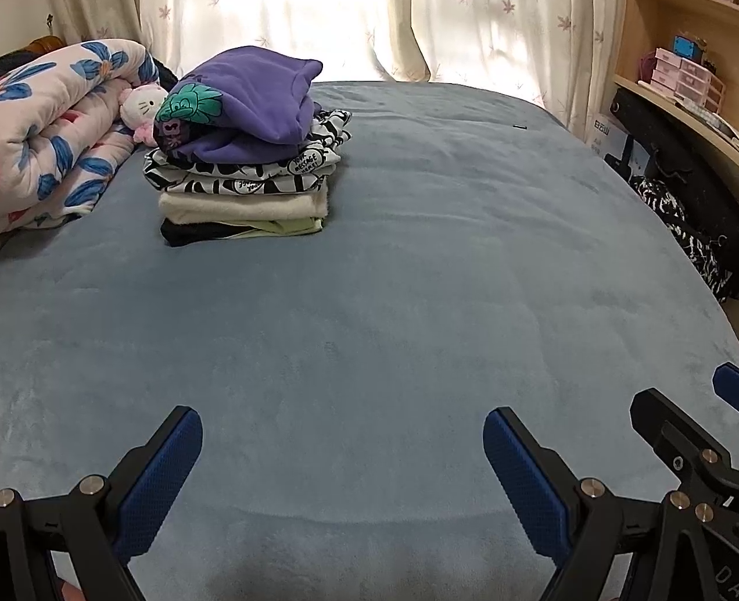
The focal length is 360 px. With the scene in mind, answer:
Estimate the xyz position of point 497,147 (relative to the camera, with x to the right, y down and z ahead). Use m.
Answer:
(0.305, -0.357, 0.753)

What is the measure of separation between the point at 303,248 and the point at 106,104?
0.78m

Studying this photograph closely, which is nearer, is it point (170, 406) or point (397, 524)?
point (397, 524)

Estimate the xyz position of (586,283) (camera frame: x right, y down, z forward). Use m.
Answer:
(0.329, -0.027, 0.473)

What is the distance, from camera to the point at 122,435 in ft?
0.99

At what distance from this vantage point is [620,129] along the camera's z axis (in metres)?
1.04

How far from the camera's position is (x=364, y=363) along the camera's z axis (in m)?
0.38

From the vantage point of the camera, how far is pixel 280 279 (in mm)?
461

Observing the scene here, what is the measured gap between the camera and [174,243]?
516 millimetres

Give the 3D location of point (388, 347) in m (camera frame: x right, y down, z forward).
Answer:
(0.022, 0.052, 0.392)

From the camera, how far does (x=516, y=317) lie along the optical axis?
42.0cm

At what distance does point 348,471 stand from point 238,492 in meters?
0.10

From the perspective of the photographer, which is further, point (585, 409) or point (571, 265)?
point (571, 265)

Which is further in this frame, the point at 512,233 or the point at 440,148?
the point at 440,148

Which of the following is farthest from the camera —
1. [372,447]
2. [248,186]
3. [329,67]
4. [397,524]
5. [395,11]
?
[329,67]

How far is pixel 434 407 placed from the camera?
1.120ft

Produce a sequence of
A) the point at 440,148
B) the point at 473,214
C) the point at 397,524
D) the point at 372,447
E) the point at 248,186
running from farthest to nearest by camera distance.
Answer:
the point at 440,148 → the point at 473,214 → the point at 248,186 → the point at 372,447 → the point at 397,524

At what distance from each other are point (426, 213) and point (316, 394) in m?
0.35

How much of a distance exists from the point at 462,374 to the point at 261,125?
40.4cm

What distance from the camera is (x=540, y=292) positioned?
44.9 cm

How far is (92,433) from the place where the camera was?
298mm

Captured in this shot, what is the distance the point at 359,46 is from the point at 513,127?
63.6cm

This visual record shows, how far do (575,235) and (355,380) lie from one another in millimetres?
468
